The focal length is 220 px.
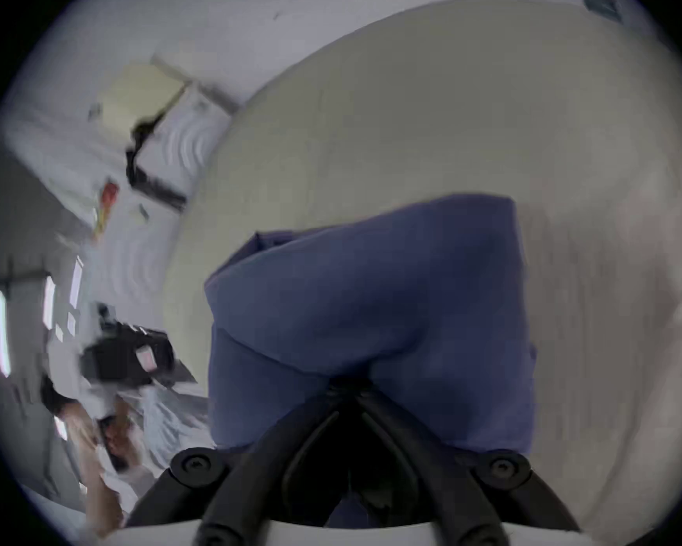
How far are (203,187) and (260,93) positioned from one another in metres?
0.51

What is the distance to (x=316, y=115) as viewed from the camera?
0.23m

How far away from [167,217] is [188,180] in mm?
210

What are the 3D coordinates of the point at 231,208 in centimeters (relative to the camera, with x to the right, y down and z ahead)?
(-16.5, -9.7, 30.1)

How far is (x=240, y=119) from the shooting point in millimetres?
671

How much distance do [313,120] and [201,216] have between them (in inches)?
14.01

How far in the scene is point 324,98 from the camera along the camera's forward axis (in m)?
0.24

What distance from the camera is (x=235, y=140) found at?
50.5cm

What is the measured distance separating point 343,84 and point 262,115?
1.015 feet

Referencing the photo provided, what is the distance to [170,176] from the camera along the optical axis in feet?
2.63

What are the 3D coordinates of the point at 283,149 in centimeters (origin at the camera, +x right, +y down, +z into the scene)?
(-7.4, -15.5, 24.9)

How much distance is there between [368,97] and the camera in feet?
0.59

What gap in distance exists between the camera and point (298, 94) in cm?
32.0

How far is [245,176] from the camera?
30.8cm

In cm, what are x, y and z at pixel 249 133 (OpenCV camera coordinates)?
(-21.2, -31.6, 41.9)

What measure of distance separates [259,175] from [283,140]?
0.192ft

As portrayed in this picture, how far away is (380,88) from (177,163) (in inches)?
43.87

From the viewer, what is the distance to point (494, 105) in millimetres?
102
